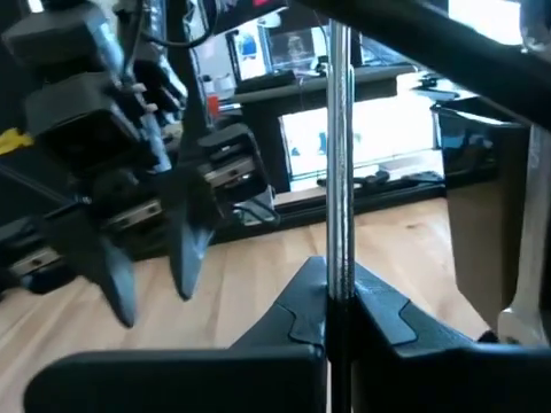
> I'd like the distance from the camera to the slim metal tool shaft located at [338, 149]. [millimeters] Answer in a sentence.
The distance from the camera to the slim metal tool shaft located at [338, 149] is 84 mm.
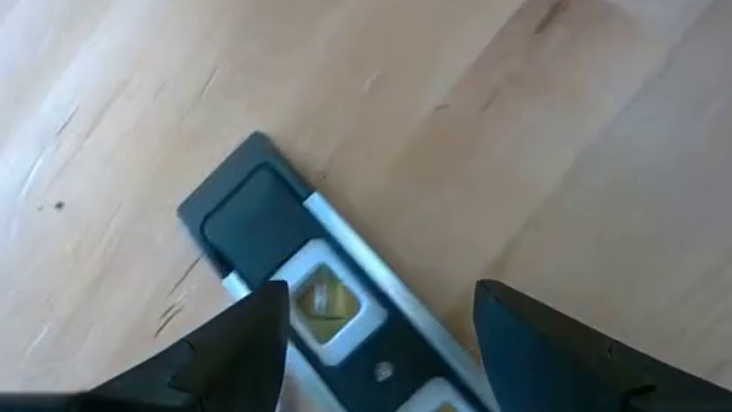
> I'd like the distance from the camera to the black-yellow level located at [312, 289]. [millimeters] Answer in a sentence.
The distance from the camera to the black-yellow level located at [312, 289] is 141 mm.
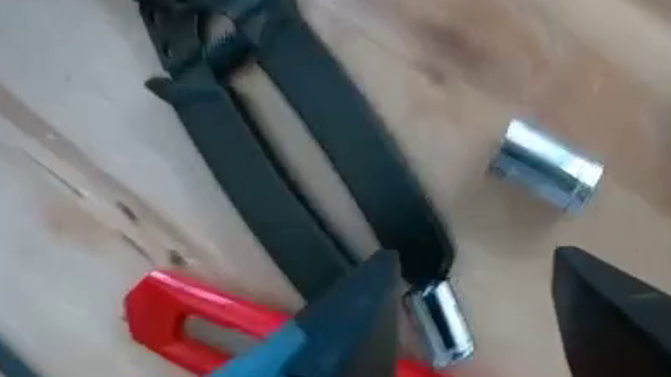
> I'd like the distance from the camera to the pliers located at [234, 152]. [millimeters] Answer in a sentence.
The distance from the camera to the pliers located at [234, 152] is 164 mm.
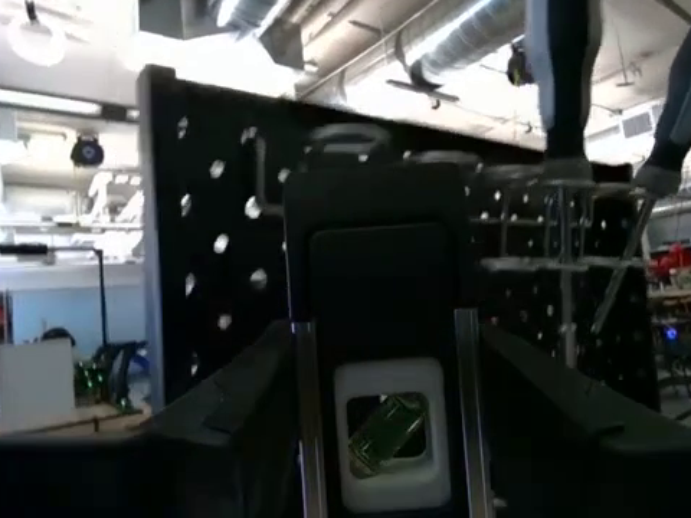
> I'd like the distance from the camera to the small level located at [383, 432]. [millimeters] Answer in a sentence.
The distance from the camera to the small level located at [383, 432] is 89 mm.
